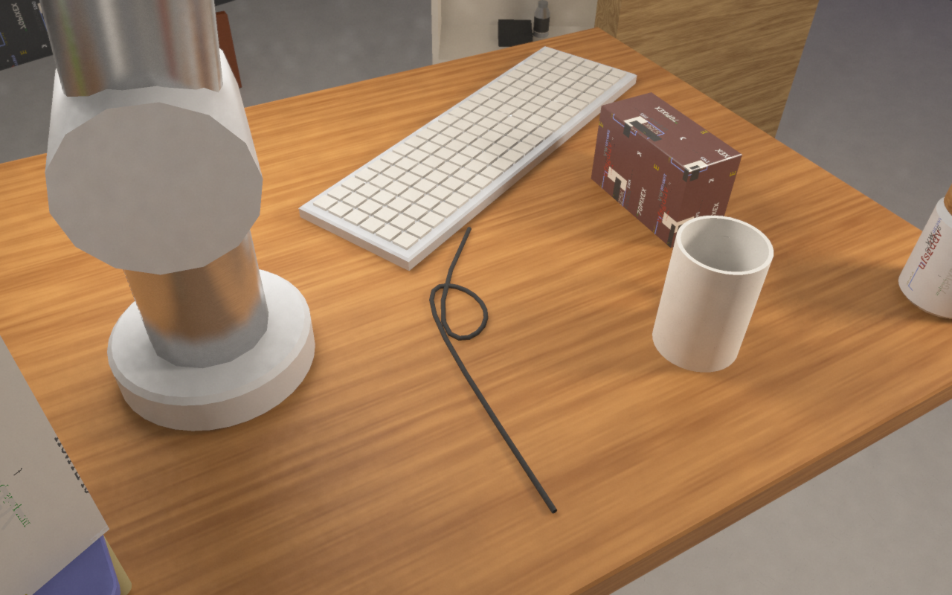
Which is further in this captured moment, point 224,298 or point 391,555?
point 224,298

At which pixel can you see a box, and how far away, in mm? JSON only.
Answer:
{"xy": [662, 164], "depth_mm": 668}

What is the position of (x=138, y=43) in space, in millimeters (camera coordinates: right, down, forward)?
(-167, -125, 380)

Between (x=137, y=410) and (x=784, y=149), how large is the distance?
0.679 meters

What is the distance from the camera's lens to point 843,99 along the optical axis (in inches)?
107.97

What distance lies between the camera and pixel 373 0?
130.77 inches

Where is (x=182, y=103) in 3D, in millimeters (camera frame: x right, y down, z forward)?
(-150, -99, 393)

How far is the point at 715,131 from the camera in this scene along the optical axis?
33.50 inches

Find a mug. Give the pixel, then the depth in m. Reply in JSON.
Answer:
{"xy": [709, 295], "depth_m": 0.535}

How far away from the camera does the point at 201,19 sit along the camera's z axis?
0.399 metres

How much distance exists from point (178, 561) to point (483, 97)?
0.584m

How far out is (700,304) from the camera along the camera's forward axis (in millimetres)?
543

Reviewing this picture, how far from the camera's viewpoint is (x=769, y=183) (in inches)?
30.58

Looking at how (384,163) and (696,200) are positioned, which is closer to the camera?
(696,200)

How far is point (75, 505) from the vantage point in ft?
1.121

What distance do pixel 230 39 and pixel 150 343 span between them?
7.581 feet

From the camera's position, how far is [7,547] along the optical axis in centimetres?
31.9

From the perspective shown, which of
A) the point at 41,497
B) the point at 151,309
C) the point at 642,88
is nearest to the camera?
the point at 41,497

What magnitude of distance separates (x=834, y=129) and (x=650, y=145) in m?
2.219
